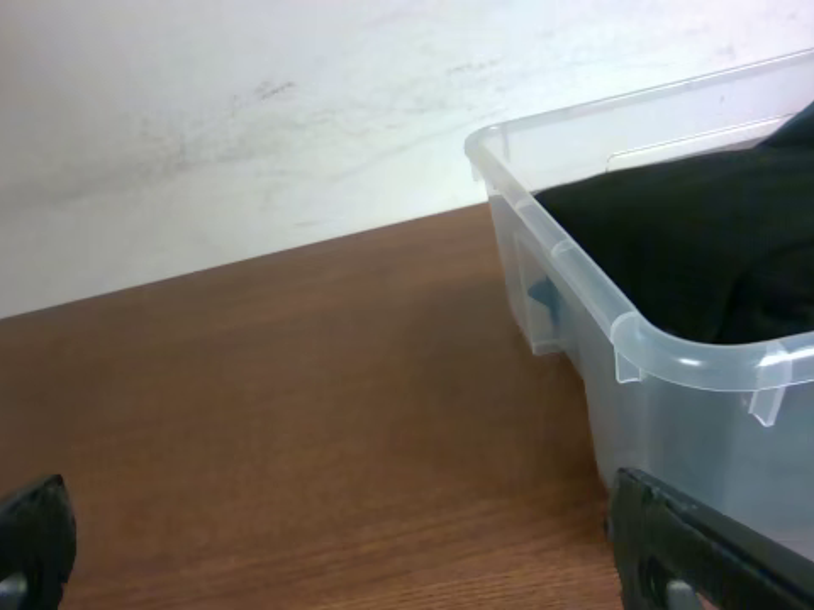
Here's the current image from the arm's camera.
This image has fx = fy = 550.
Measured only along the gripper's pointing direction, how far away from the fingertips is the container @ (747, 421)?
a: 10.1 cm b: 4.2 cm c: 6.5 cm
c

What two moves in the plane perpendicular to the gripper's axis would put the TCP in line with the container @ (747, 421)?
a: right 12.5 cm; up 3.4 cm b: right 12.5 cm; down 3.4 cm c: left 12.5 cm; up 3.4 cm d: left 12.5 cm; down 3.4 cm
b

